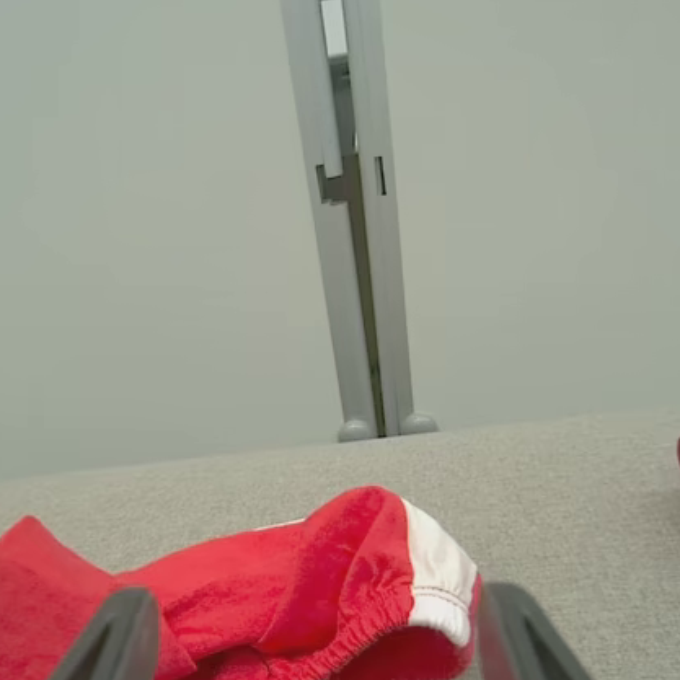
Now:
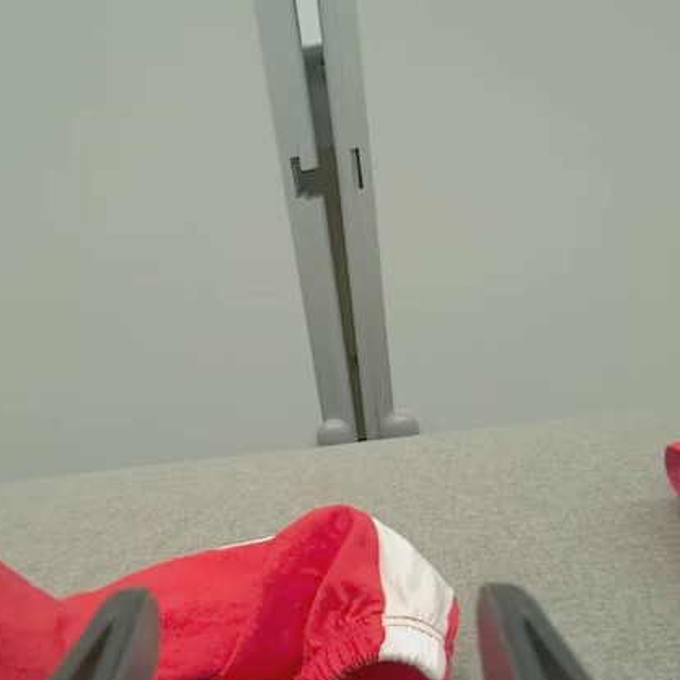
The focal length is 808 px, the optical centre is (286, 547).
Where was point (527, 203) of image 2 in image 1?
[546, 209]
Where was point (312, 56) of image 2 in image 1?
[337, 65]
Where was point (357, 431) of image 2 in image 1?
[378, 430]
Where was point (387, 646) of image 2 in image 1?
[416, 613]
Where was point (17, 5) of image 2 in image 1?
[53, 19]
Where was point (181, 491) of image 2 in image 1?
[213, 482]
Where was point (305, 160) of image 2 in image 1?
[330, 168]
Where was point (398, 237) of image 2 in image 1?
[420, 242]
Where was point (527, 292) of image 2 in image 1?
[546, 296]
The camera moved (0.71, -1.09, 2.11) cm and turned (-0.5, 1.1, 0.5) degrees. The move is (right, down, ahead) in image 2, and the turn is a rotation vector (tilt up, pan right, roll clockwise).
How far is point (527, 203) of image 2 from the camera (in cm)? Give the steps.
In image 1: (546, 209)
Lens distortion: small
With the camera's turn undone = (546, 209) rotated by (0.5, -1.1, -0.5) degrees = (527, 201)
Shift in y = 201 − 203 = -2 px, too small to triangulate
Depth ≈ 75.3 cm
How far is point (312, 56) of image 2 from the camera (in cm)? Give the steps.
In image 1: (337, 65)
Lens distortion: too large to triangulate
Depth ≈ 72.6 cm
